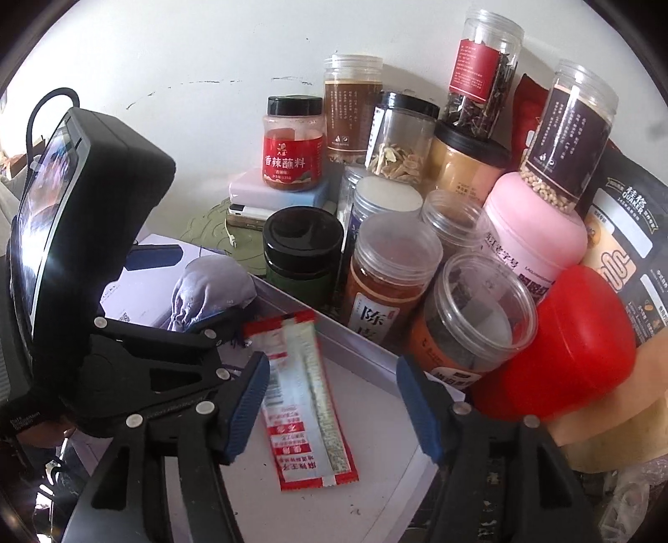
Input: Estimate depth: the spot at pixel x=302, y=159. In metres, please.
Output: 0.249 m.
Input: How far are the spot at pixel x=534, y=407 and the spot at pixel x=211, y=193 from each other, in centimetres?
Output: 51.0 cm.
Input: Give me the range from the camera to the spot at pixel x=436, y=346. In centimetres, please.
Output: 16.6 cm.
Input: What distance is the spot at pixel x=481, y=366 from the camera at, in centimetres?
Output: 15.1 cm.
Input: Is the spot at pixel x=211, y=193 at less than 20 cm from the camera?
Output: No.
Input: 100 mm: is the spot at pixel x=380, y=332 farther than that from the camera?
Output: Yes.
